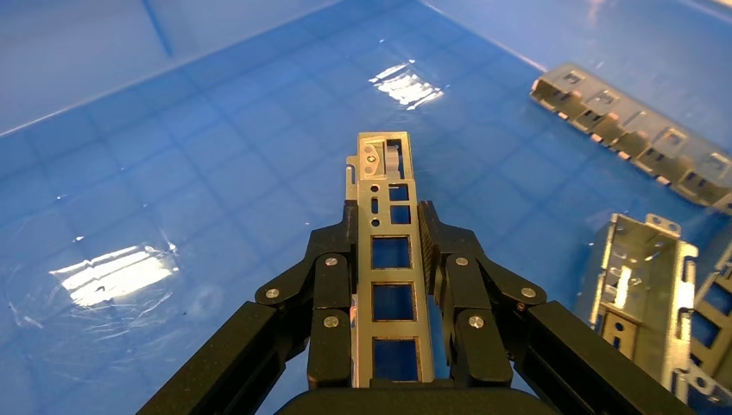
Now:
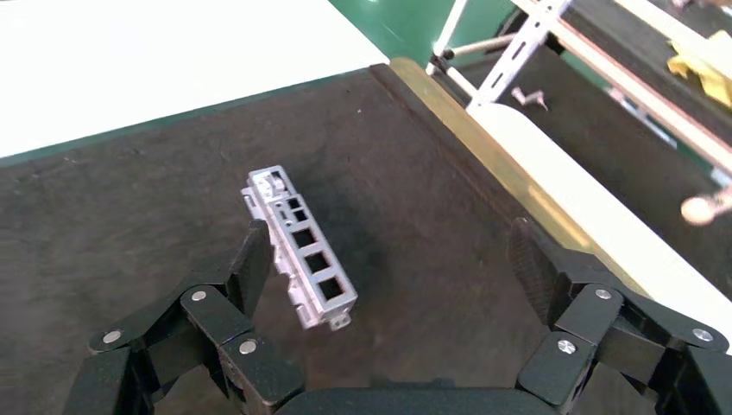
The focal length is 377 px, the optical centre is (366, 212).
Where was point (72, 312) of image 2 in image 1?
out of view
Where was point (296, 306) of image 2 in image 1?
out of view
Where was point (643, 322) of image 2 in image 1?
on the gripper
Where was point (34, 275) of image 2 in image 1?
out of view
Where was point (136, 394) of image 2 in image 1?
on the gripper
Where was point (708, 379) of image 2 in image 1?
on the gripper
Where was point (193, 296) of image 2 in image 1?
on the gripper
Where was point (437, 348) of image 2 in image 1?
out of view
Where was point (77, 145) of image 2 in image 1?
out of view
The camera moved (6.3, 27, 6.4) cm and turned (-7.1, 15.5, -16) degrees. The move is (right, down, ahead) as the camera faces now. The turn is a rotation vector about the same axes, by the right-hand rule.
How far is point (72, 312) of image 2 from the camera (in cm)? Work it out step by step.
In image 1: out of view, so can't triangulate
Depth ≈ 21.9 cm
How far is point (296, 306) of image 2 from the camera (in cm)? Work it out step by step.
In image 1: out of view, so can't triangulate
Depth ≈ 26.1 cm
